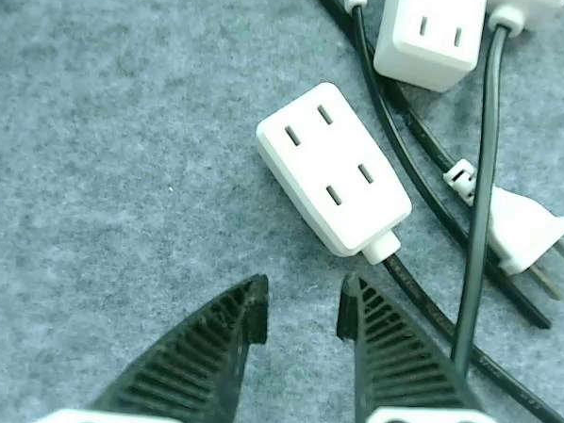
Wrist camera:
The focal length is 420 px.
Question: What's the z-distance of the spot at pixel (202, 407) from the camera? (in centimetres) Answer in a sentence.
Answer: In this image, the depth of the spot at pixel (202, 407) is roughly 8.1 centimetres.

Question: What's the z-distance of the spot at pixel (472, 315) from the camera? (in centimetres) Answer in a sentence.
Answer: In this image, the depth of the spot at pixel (472, 315) is roughly 11.3 centimetres.

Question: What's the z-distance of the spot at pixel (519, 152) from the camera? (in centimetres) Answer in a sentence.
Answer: In this image, the depth of the spot at pixel (519, 152) is roughly 14.7 centimetres.

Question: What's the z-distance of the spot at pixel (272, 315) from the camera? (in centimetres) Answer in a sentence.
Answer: In this image, the depth of the spot at pixel (272, 315) is roughly 14.1 centimetres.

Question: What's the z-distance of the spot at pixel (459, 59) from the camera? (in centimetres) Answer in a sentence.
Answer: In this image, the depth of the spot at pixel (459, 59) is roughly 13.2 centimetres.

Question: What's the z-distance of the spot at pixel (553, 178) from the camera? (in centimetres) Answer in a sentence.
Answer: In this image, the depth of the spot at pixel (553, 178) is roughly 14.5 centimetres.

